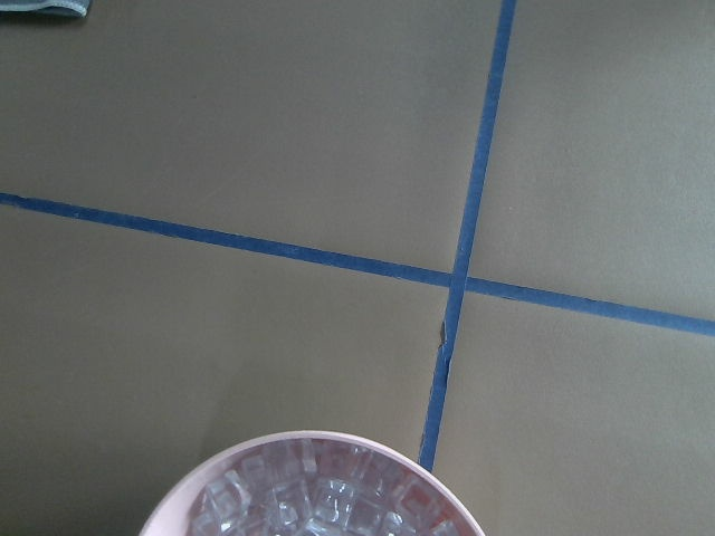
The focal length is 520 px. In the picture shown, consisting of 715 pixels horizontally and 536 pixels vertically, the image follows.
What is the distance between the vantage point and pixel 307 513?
294 millimetres

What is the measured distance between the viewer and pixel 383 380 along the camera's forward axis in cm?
36.0

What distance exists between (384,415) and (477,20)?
294 mm

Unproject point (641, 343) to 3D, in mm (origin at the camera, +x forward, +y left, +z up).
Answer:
(348, -191, -52)

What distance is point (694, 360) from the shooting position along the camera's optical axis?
1.128 ft

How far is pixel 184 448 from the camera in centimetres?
36.7

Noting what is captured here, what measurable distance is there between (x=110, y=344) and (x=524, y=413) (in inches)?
11.80

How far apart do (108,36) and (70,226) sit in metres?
0.153

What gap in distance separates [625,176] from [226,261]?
11.40 inches

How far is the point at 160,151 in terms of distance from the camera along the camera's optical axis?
393 mm

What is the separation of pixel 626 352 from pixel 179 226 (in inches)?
12.92

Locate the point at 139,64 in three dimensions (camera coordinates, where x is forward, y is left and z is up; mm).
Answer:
(402, 171, 157)

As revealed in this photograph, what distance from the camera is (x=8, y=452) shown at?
1.240ft

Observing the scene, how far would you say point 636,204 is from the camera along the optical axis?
357mm

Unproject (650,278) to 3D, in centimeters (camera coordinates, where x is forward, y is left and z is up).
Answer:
(35.2, -19.9, -0.8)

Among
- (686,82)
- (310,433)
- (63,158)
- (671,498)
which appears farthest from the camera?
(63,158)

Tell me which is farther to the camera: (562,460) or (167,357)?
(167,357)

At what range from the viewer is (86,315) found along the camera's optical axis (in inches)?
15.12

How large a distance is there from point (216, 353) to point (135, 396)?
0.067 meters

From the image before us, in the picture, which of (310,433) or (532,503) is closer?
(310,433)

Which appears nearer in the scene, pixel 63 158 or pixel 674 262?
pixel 674 262

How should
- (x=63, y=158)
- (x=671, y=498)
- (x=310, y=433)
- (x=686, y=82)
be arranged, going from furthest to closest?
1. (x=63, y=158)
2. (x=686, y=82)
3. (x=671, y=498)
4. (x=310, y=433)

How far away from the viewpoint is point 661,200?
0.356 metres
